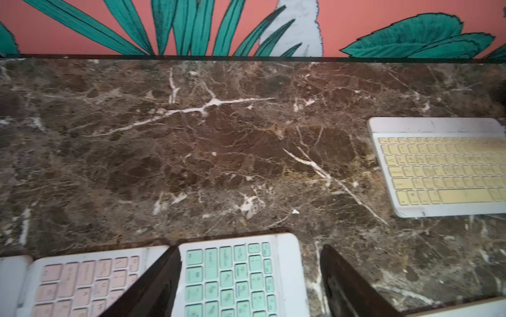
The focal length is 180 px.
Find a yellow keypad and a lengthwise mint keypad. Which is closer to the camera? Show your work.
Yellow keypad: at (441, 169), depth ≈ 27.6 cm
Lengthwise mint keypad: at (230, 288), depth ≈ 19.9 cm
Depths: 19.9 < 27.6
Closer: lengthwise mint keypad
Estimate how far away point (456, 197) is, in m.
0.26
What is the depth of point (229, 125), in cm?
27.9
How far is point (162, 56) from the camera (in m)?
0.33
